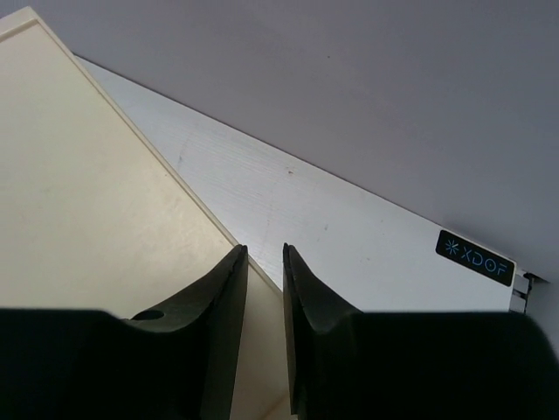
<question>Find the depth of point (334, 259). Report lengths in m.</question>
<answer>0.406 m</answer>
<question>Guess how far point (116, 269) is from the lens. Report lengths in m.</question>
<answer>0.139 m</answer>
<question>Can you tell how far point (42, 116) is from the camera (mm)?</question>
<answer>150 mm</answer>
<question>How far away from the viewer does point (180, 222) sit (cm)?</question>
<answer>14.9 cm</answer>
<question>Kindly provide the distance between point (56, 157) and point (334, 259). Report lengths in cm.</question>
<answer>31.5 cm</answer>
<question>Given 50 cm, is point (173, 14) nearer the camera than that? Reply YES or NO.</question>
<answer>YES</answer>
